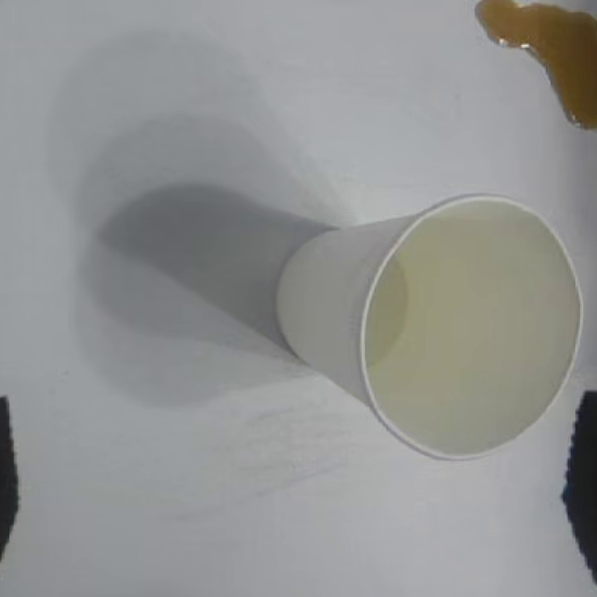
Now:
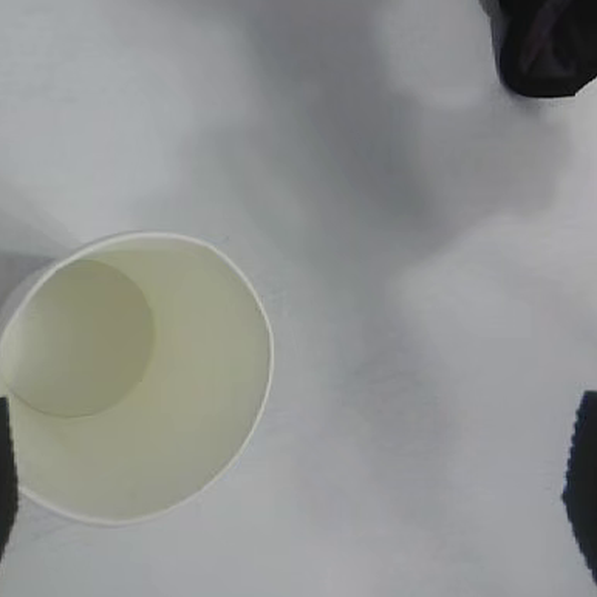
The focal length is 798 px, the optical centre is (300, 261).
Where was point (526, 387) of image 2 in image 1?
out of view
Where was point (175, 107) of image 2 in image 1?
[442, 100]
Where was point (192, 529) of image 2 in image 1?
[420, 498]
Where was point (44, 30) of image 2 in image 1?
[344, 18]
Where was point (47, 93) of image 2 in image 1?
[341, 76]
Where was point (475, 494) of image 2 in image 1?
out of view
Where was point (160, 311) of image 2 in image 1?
[418, 286]
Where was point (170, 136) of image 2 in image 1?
[436, 126]
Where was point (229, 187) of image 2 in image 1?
[479, 179]
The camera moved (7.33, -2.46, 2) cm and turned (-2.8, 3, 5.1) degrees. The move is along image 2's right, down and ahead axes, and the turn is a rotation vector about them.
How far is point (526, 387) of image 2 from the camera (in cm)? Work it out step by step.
Match in image 1: out of view, so can't triangulate
Estimated depth ≈ 35.2 cm
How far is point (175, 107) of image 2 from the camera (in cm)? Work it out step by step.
Match in image 1: (442, 100)
Lens distortion: small
Corrected for the turn = (442, 100) rotated by (2.8, -3, -5.1) degrees = (384, 50)
Shift in x = 384 − 175 = 209 px
Pixels from centre = 384 − 300 = 84 px
Depth = (focal length × move right − pixels from centre × move ahead) / shift = (798 × 7.33 − 84 × 2) / 209 = (5849.34 − 168) / 209 = 5681.34 / 209 = 27.2 cm
